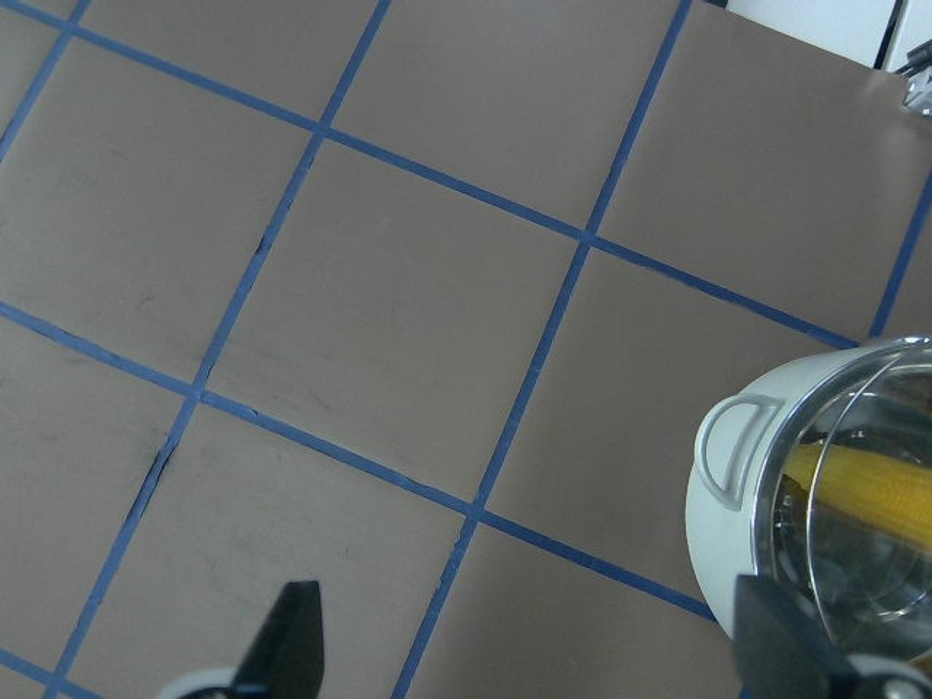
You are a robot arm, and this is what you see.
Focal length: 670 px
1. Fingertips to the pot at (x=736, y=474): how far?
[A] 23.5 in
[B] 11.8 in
B
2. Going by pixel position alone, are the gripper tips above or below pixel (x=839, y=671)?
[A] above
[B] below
A
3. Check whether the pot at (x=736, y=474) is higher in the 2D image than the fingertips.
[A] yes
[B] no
A
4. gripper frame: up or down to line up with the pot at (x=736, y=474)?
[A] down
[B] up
A
